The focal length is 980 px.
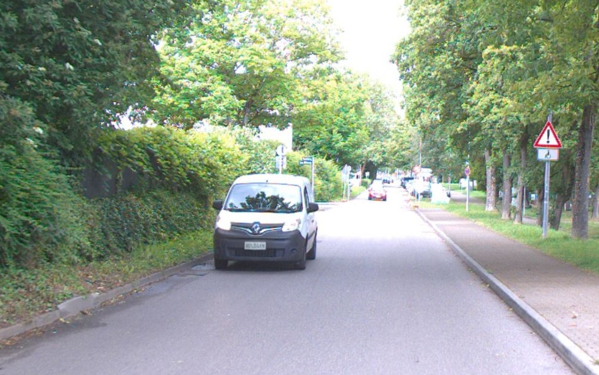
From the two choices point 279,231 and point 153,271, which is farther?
point 279,231

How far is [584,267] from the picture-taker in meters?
17.9

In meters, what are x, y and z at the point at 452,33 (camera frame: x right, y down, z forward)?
(6.68, -6.40, 42.51)

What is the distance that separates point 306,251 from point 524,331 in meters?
8.82

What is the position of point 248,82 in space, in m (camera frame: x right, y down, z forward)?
(-2.84, -5.68, 56.94)

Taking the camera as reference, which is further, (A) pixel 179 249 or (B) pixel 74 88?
(A) pixel 179 249

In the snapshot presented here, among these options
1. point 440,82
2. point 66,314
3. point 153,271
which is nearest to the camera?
point 66,314

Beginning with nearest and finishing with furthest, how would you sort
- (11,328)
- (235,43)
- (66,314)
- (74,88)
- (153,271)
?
(11,328) → (66,314) → (74,88) → (153,271) → (235,43)

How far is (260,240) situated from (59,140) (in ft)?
21.1

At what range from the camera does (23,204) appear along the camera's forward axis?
476 inches

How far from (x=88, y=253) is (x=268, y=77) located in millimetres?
41006

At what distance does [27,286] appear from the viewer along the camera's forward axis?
12221 millimetres

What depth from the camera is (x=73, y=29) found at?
12.9 meters

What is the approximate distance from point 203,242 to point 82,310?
390 inches

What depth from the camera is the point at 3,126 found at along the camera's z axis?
12.6m

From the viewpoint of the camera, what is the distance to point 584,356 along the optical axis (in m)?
8.38

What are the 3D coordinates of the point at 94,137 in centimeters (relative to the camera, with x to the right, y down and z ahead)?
(-297, -69, 1491)

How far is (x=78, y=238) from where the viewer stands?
49.0 ft

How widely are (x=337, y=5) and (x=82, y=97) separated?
45743mm

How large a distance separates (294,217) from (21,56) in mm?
7692

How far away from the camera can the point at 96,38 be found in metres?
13.4

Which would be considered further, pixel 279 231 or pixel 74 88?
pixel 279 231

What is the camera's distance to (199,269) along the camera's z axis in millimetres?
19381
